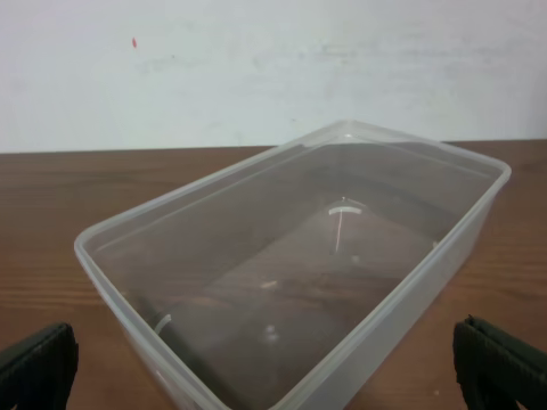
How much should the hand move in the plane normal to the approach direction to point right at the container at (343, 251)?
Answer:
Move 7 cm right and 14 cm down.
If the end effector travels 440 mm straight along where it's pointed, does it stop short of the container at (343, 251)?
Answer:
No.
